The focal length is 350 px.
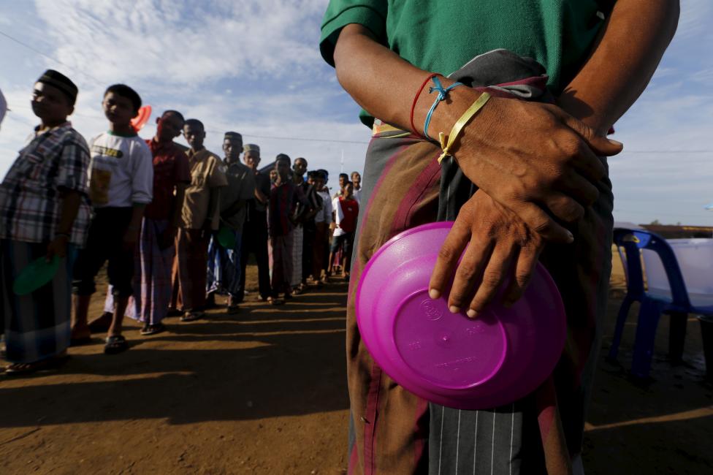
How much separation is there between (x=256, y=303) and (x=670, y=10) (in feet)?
15.5

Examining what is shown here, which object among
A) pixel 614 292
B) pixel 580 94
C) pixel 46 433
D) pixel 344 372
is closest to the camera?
pixel 580 94

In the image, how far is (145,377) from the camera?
96.1 inches

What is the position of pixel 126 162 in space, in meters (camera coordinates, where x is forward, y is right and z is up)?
(2.80, -1.83, 0.59)

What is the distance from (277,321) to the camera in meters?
3.91

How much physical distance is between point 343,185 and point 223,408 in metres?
5.60

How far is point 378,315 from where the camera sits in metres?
0.65

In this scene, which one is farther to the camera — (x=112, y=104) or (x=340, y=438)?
(x=112, y=104)

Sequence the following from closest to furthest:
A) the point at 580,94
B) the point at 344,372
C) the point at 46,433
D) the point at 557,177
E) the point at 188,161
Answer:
the point at 557,177
the point at 580,94
the point at 46,433
the point at 344,372
the point at 188,161

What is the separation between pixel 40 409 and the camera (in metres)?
2.01

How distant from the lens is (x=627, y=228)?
108 inches

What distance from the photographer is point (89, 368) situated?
99.3 inches

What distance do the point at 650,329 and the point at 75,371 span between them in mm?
4183

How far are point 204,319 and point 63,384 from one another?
1580mm

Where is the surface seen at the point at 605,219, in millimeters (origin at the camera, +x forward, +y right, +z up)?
(750, 529, 38)

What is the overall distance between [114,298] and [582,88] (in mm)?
3343

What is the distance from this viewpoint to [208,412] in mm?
2023

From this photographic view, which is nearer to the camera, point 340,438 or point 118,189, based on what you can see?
point 340,438

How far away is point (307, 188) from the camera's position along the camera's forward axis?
606cm

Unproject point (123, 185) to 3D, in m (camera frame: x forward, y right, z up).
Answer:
(2.79, -1.85, 0.41)

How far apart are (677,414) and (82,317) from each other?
14.6 ft

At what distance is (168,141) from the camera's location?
338cm

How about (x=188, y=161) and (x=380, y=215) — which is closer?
(x=380, y=215)
